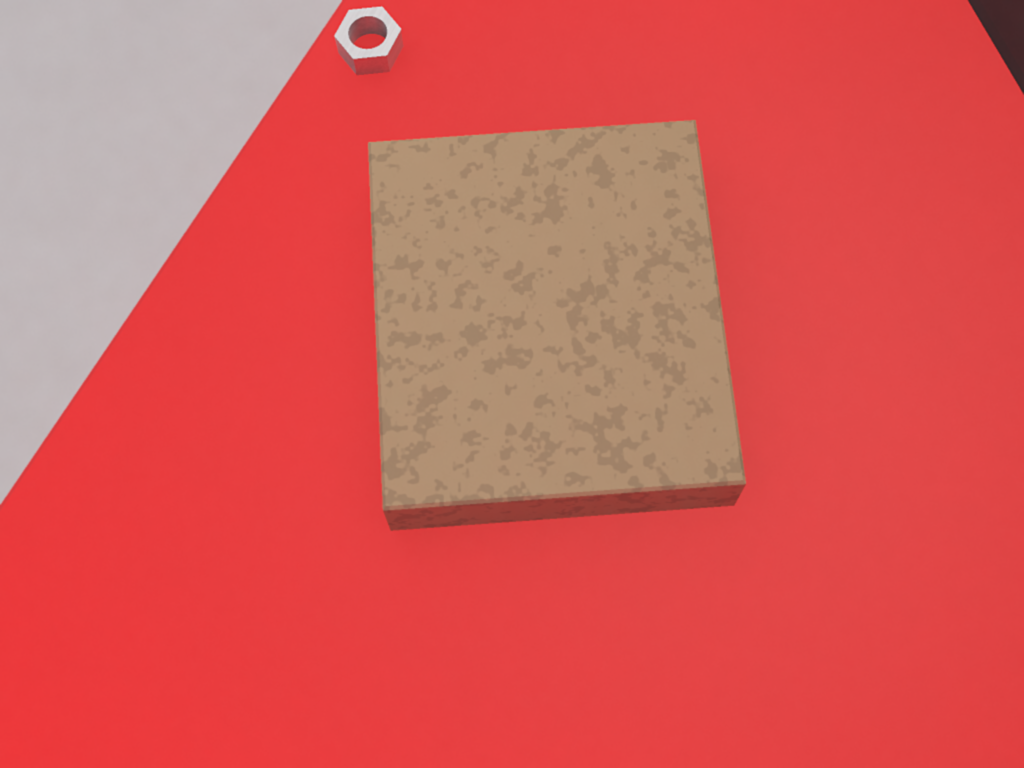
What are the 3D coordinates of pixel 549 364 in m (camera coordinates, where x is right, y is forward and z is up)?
(0.009, 0.326, 0.005)

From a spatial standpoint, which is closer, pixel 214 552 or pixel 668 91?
pixel 214 552

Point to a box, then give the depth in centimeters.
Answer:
[549, 327], 32.9 centimeters

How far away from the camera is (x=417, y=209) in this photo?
13.41 inches

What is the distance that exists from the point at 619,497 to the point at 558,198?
0.257ft

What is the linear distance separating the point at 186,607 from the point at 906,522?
177 millimetres

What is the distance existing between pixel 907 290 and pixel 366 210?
14.5cm

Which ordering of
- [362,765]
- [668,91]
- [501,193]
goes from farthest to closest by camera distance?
[668,91]
[501,193]
[362,765]

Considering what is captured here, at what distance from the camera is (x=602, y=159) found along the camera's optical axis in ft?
1.133

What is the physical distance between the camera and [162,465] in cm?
33.9

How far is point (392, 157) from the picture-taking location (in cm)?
34.6

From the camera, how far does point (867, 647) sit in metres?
0.322

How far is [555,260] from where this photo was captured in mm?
335

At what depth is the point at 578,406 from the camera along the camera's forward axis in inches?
12.67

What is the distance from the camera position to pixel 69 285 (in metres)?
1.370

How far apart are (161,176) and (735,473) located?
119.9cm

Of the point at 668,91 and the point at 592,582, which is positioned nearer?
the point at 592,582

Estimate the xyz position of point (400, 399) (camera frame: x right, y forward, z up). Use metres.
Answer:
(-0.027, 0.323, -0.004)
